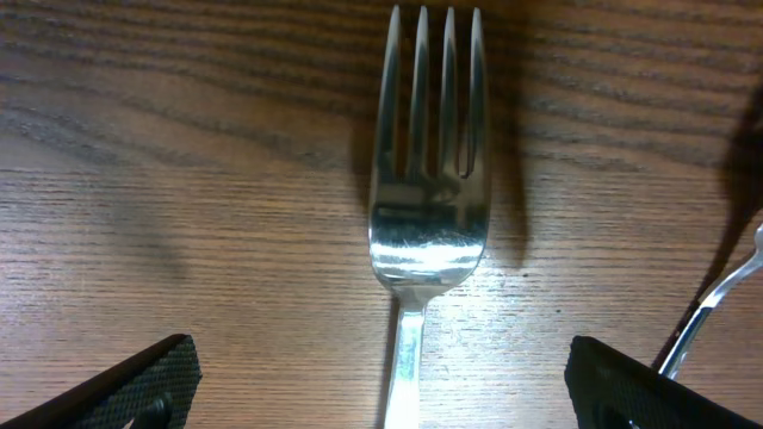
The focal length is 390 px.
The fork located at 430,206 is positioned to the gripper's right.
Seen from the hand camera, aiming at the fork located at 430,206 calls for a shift up.
